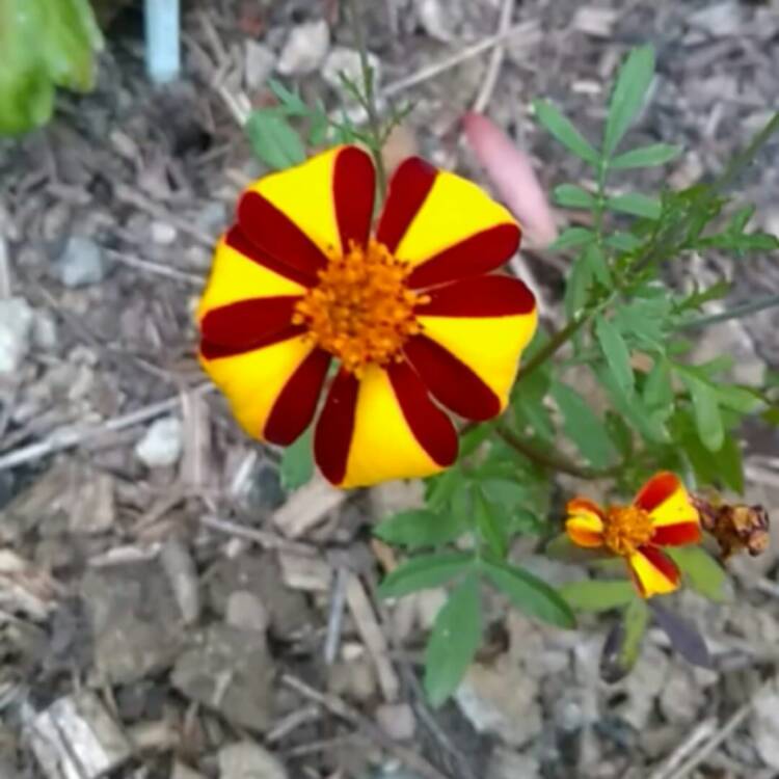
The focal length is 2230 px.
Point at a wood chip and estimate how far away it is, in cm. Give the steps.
Position in the image: (372, 637)
Endpoints: (349, 574), (395, 700)
Apparent size = √((395 − 349)² + (700 − 574)²) = 134 px
Real size ≈ 2.2 cm
Depth = focal length × real size ÷ apparent size = 2230 × 2.2 ÷ 134 = 36.6 cm
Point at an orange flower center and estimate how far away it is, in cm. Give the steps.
Position in the image: (361, 306)
Endpoints: (345, 368), (379, 243)
Apparent size = √((379 − 345)² + (368 − 243)²) = 130 px
Real size ≈ 1.6 cm
Depth = focal length × real size ÷ apparent size = 2230 × 1.6 ÷ 130 = 27.4 cm
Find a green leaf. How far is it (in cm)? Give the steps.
Position in the image: (453, 642)
Endpoints: (433, 705), (473, 576)
Apparent size = √((473 − 433)² + (705 − 576)²) = 135 px
Real size ≈ 2.0 cm
Depth = focal length × real size ÷ apparent size = 2230 × 2.0 ÷ 135 = 33.0 cm
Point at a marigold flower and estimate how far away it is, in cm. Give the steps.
Position in the image: (366, 315)
Endpoints: (207, 287), (528, 340)
Apparent size = √((528 − 207)² + (340 − 287)²) = 325 px
Real size ≈ 4.0 cm
Depth = focal length × real size ÷ apparent size = 2230 × 4.0 ÷ 325 = 27.4 cm
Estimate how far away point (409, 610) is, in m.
0.36
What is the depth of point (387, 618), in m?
0.36
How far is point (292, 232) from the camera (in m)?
0.27
